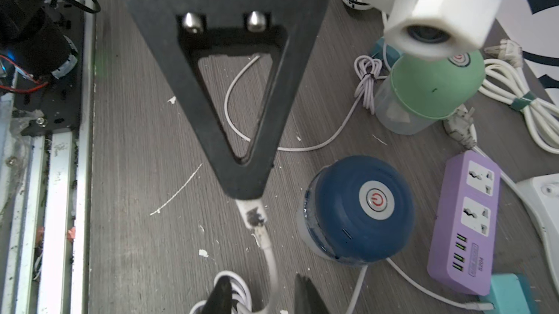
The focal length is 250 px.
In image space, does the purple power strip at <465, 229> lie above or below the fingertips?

The purple power strip at <465, 229> appears above the fingertips in the picture.

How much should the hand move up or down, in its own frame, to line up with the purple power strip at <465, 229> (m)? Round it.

Move the gripper 0.12 m down.

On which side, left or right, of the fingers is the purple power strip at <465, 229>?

Hmm, right.

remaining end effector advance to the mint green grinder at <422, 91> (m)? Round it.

Roughly 0.22 m.

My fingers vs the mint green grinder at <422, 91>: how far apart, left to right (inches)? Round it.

About 7 in to the right.

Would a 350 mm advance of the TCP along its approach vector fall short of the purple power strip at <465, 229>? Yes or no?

no

